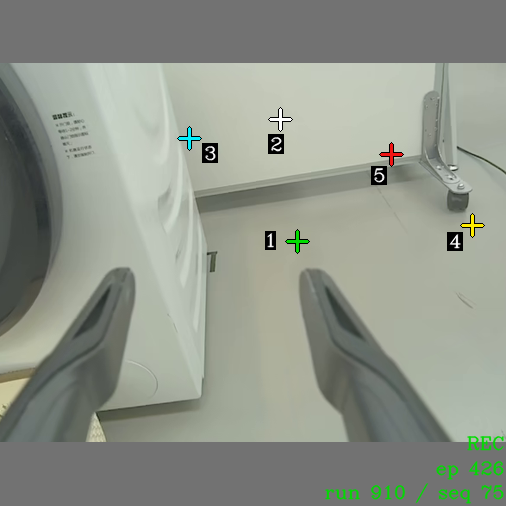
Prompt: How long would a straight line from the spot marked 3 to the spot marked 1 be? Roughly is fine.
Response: Around 0.34 metres.

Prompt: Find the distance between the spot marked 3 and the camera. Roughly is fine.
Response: It's about 0.98 metres away.

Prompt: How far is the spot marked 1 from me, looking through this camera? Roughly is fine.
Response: Roughly 0.94 metres.

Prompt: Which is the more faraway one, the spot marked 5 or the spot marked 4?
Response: The spot marked 5, it's more distant.

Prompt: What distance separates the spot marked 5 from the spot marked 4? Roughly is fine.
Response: 0.26 metres

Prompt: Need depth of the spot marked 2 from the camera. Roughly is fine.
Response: Close to 0.98 metres.

